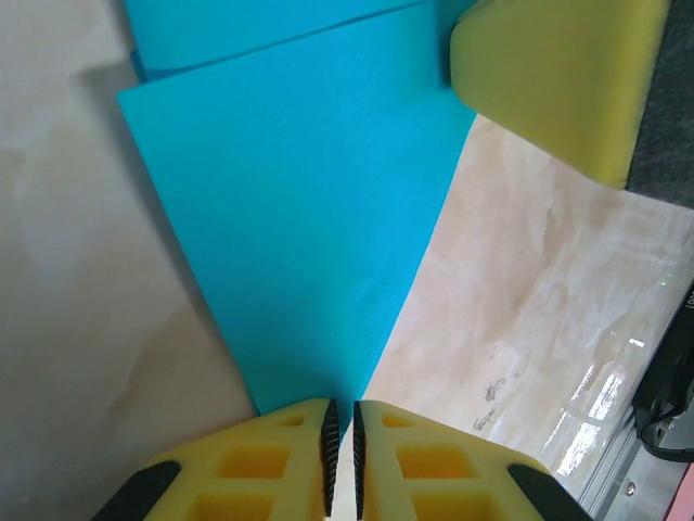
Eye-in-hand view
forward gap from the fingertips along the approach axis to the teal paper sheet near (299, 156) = 0.6cm.
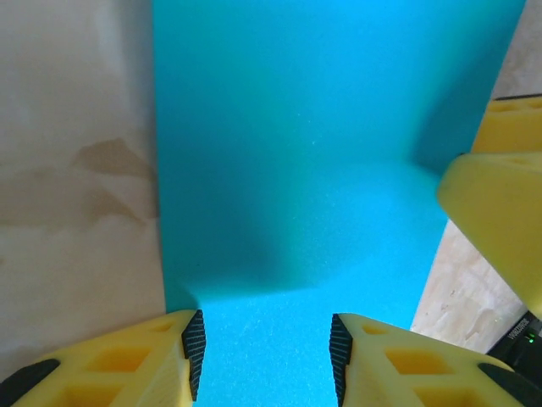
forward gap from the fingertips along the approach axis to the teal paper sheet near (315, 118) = 1.4cm.
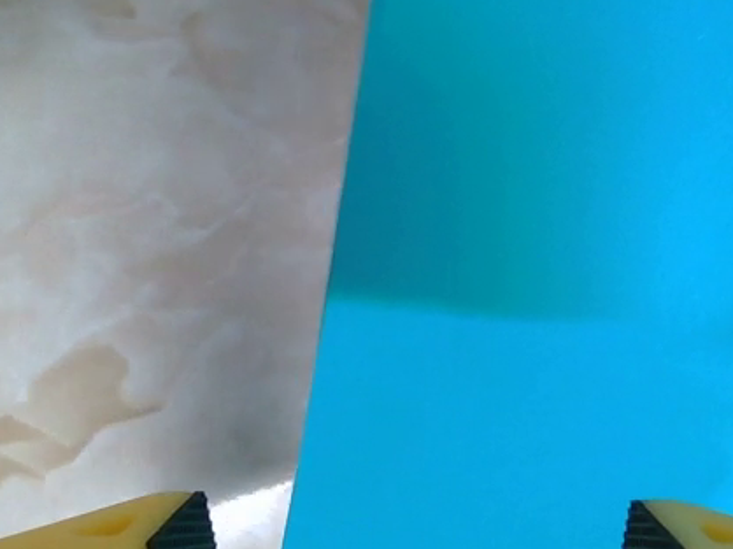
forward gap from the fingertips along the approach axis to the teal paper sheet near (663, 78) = 4.3cm.
